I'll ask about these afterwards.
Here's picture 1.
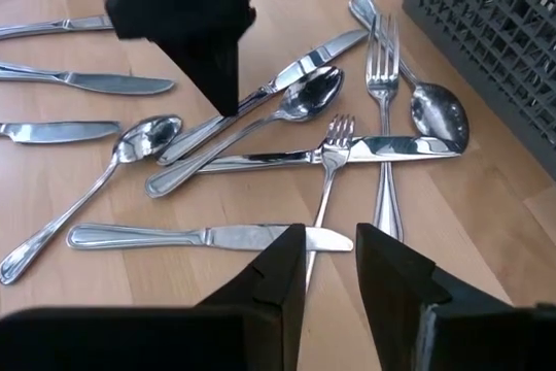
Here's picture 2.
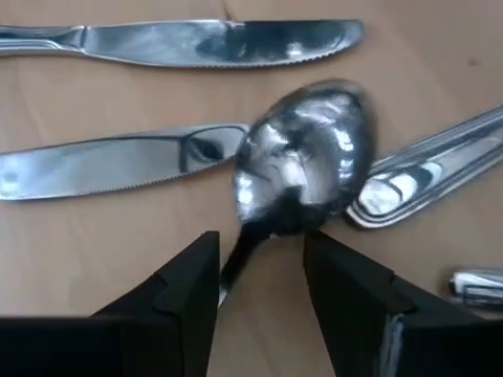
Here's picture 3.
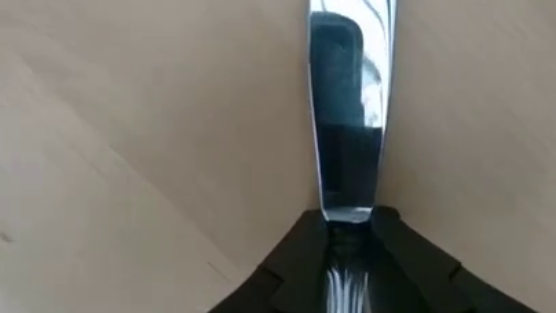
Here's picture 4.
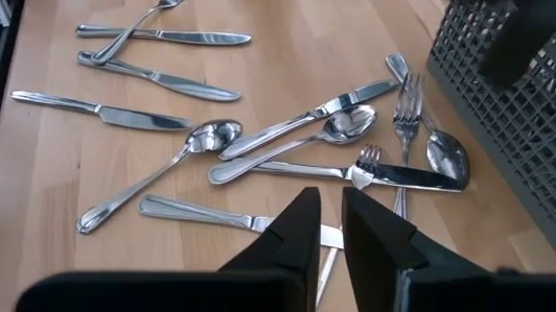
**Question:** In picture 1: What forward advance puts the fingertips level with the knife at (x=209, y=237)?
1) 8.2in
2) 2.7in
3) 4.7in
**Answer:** 3

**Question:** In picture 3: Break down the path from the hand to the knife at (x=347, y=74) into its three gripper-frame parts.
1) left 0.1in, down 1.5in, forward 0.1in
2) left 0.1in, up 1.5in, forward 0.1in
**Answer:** 2

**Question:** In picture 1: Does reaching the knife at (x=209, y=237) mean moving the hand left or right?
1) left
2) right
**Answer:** 1

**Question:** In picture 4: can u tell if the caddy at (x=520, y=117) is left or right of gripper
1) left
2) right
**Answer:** 2

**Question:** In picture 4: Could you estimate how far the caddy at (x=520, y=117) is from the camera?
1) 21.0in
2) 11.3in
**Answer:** 2

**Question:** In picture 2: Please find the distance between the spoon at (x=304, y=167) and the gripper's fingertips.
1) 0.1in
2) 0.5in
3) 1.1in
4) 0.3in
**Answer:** 3

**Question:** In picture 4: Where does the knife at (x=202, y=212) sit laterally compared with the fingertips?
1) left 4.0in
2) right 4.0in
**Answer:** 1

